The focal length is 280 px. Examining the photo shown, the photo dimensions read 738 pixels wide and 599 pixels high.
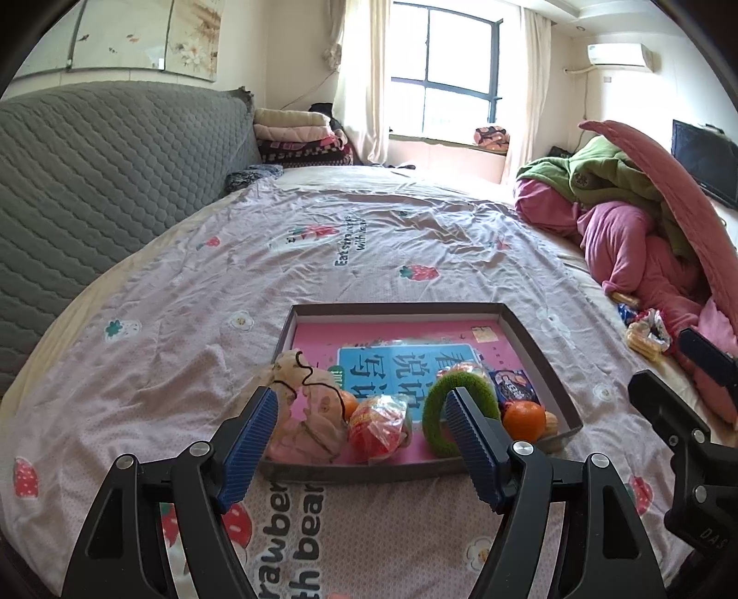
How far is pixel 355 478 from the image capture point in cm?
20.0

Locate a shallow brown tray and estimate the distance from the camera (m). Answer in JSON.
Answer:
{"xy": [397, 310], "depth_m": 0.385}

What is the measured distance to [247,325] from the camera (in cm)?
36.6

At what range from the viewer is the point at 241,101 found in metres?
1.258

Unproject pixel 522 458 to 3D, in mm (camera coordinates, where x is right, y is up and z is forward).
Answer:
(46, -41, 66)

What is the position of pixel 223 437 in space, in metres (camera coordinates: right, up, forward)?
(-0.045, -0.039, 0.078)

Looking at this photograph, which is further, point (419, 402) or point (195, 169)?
point (195, 169)

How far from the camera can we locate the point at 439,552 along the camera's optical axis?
6.25 inches

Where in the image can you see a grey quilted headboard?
(92, 184)

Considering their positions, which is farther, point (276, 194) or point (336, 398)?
point (276, 194)

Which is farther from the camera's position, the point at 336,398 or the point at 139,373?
the point at 139,373

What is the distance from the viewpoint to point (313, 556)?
0.515ft

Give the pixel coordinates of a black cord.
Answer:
[342,405]

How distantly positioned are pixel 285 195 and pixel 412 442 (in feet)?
2.939

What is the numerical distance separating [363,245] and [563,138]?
3329 mm

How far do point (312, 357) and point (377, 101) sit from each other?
8.656 feet

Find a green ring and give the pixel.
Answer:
(436, 406)

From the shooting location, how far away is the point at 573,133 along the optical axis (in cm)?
208.5

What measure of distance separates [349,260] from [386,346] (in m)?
0.240

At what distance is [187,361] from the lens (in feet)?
0.982

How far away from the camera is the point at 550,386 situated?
0.264 metres
